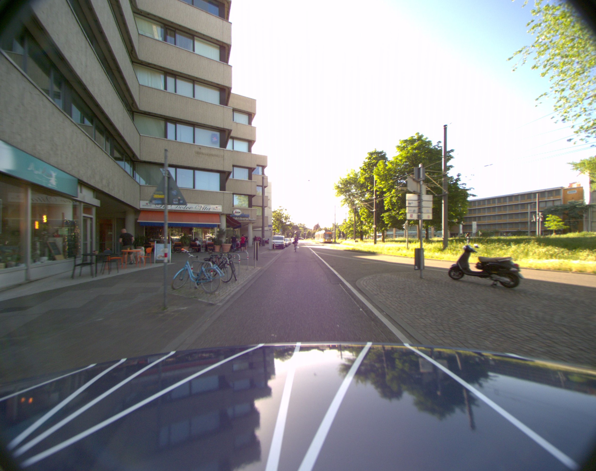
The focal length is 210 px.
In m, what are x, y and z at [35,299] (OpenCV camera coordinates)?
(-6.53, 1.52, 5.19)

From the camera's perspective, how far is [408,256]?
16678mm

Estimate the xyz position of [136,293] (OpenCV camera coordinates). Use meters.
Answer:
(-4.70, 1.61, 6.06)

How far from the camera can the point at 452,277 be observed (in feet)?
22.0

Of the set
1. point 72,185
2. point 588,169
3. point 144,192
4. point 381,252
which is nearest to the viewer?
point 72,185

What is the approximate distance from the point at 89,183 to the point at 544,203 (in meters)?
104

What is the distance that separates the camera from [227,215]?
65.0ft

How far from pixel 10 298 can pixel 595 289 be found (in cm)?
1643

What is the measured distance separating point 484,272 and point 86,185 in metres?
14.7

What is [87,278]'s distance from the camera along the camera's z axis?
734cm

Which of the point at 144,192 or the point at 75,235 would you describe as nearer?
the point at 75,235

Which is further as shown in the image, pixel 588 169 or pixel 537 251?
pixel 588 169

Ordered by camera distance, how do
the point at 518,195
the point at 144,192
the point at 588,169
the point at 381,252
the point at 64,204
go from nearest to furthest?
the point at 64,204, the point at 144,192, the point at 381,252, the point at 588,169, the point at 518,195

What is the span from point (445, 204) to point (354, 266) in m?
12.2

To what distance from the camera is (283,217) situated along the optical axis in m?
78.8

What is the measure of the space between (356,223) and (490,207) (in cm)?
6973

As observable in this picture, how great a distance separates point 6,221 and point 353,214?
4519cm

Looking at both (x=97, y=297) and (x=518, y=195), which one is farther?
(x=518, y=195)

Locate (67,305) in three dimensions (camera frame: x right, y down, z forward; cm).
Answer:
(-541, 158, 487)

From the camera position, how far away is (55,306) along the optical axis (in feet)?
15.6

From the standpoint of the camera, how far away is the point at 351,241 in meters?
45.5

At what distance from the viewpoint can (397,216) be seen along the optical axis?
83.6 feet

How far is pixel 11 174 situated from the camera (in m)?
5.07
